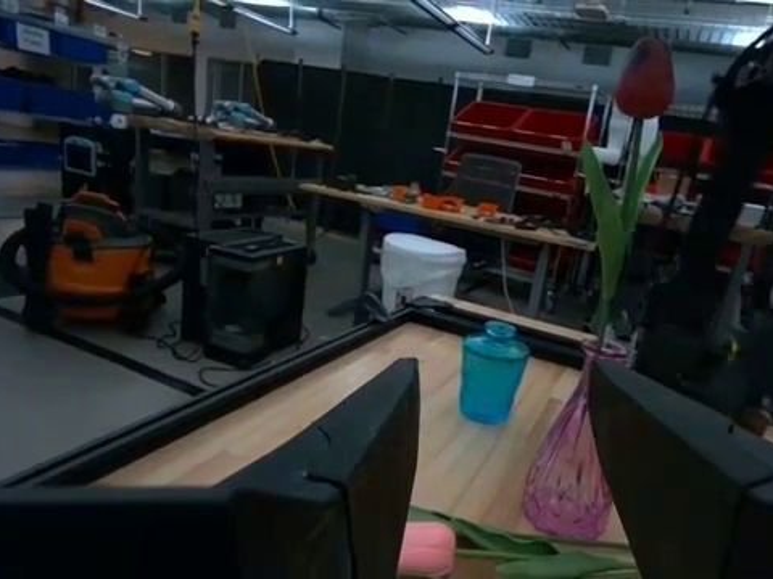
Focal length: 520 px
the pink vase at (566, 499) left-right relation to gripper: right
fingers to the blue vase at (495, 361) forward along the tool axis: 14 in
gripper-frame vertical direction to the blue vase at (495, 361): down
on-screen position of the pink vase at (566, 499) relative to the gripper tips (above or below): below
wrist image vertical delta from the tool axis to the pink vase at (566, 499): 9 in down
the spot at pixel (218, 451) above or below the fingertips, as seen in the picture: below
